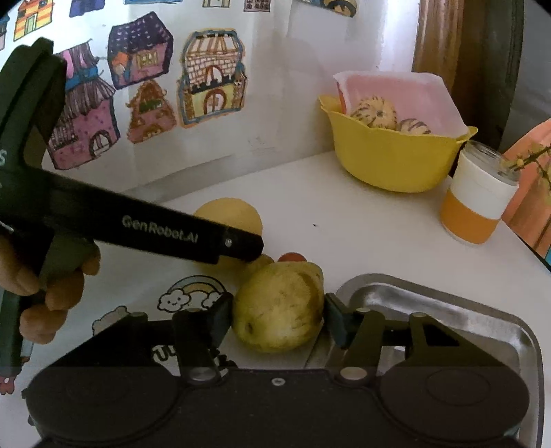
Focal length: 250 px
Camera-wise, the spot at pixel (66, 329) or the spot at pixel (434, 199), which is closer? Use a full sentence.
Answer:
Of the spot at pixel (66, 329) and the spot at pixel (434, 199), the one in front from the camera's view is the spot at pixel (66, 329).
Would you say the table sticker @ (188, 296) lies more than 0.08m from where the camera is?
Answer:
Yes
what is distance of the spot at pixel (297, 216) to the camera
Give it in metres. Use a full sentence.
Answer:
The distance between the lens and the spot at pixel (297, 216) is 0.264m.
